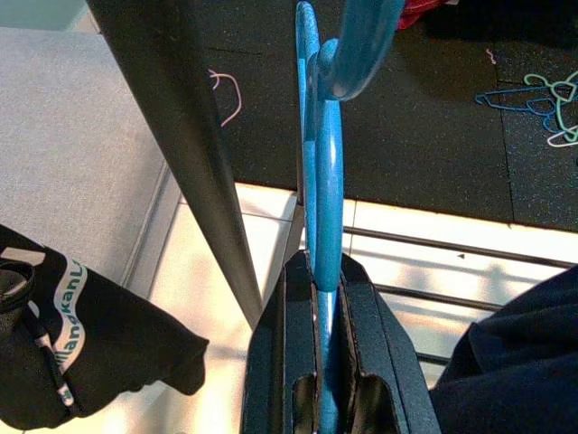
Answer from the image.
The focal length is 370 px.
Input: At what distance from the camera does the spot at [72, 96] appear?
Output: About 560 mm.
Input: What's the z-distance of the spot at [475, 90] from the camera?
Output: About 1058 mm.
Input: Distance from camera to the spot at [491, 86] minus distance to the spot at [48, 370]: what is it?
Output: About 775 mm.
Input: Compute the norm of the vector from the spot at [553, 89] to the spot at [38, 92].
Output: About 1245 mm.
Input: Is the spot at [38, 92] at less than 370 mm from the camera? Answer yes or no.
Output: No.
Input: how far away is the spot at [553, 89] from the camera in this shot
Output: About 1046 mm.
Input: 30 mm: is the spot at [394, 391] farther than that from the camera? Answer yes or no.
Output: Yes.
